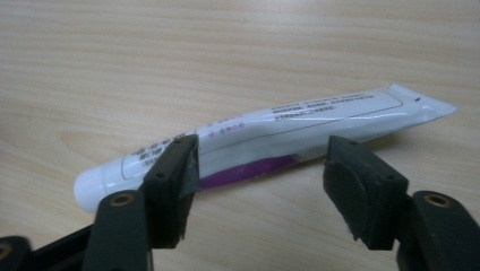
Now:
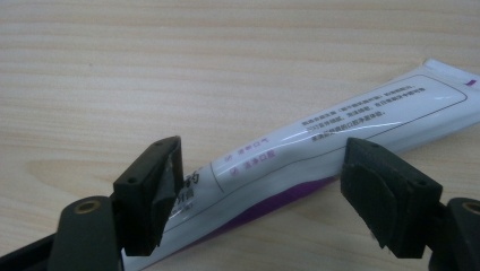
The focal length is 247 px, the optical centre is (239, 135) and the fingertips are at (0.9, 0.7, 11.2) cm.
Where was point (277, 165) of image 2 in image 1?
[246, 136]
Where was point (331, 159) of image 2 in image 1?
[290, 138]
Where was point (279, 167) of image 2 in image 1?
[247, 139]
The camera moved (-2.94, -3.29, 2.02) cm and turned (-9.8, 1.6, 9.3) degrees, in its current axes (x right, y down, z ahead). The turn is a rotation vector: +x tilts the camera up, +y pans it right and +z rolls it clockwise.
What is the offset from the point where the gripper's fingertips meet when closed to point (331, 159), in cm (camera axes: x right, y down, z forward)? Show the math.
Match in image 1: (290, 138)
Lens distortion: small
Without the rotation = (290, 138) rotated by (9.8, -1.6, -9.3) degrees = (280, 88)
Parallax in y = 88 - 159 = -71 px
Pixels from centre = 88 - 135 = -47 px
Depth = (focal length * move down - pixels from centre * move ahead) / parallax = (247 * (-3.29) - (-47) * 2.02) / (-71) = (-812.63 - (-94.94)) / (-71) = -717.69 / (-71) = 10.1 cm
Right of the camera = (x - centre x) * depth / focal length = (331 - 239) * 10.1 / 247 = 3.8 cm
Down from the camera = (y - centre y) * depth / focal length = (159 - 135) * 10.1 / 247 = 1.0 cm
Offset = (right, down, depth) - fingertips = (3.8, 1.0, 10.1) - (0.9, 0.7, 11.2) = (2.9, 0.3, -1.1) cm
Is that point where the fingertips would close? maybe
